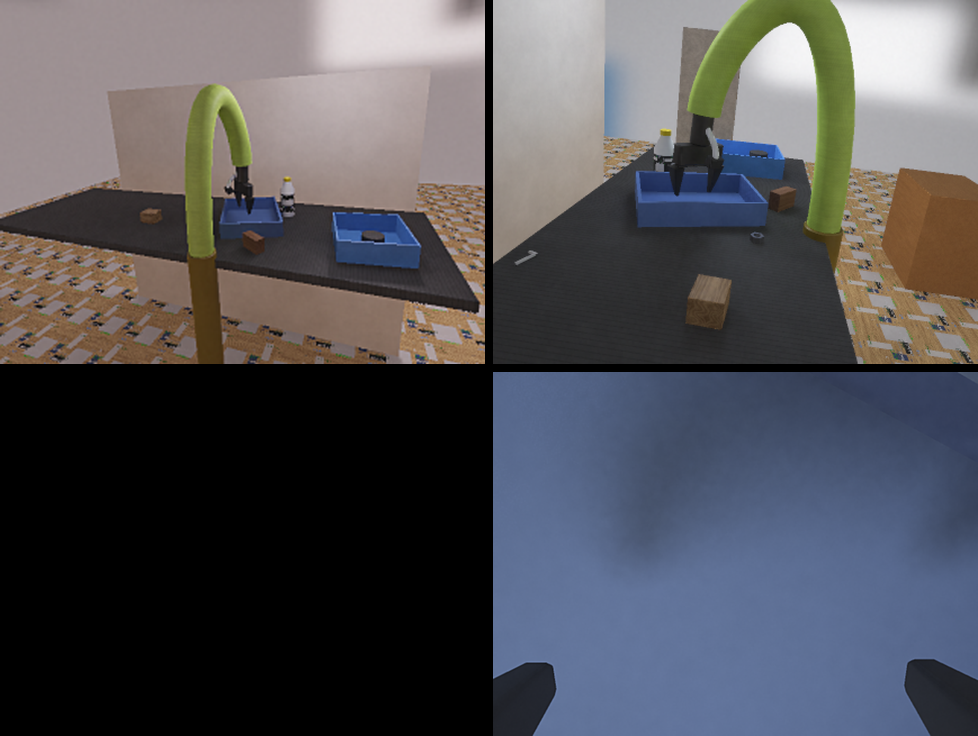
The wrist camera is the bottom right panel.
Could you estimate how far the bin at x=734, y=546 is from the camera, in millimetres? 131 mm.
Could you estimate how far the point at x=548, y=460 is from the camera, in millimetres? 119 mm.
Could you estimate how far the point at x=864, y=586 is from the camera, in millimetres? 138 mm.
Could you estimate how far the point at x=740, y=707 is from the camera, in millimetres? 151 mm.
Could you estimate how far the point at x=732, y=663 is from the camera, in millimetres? 145 mm.
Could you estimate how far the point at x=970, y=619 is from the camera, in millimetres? 145 mm.
